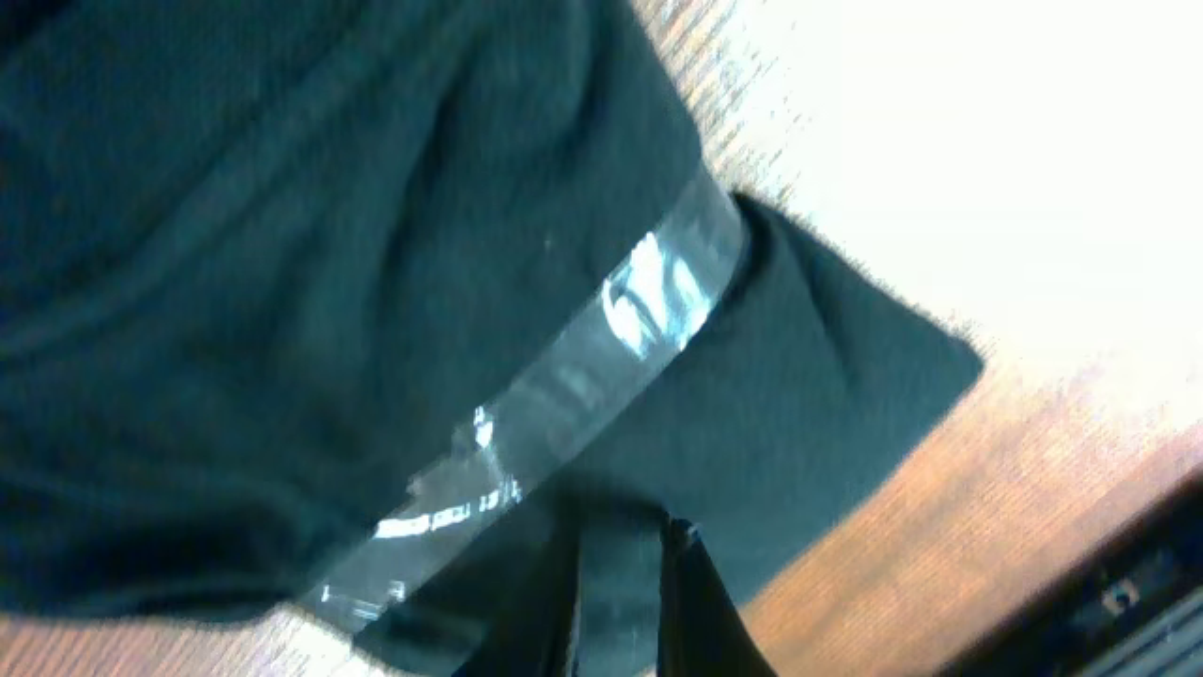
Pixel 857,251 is 0 in above the table.
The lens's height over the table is 4 in.
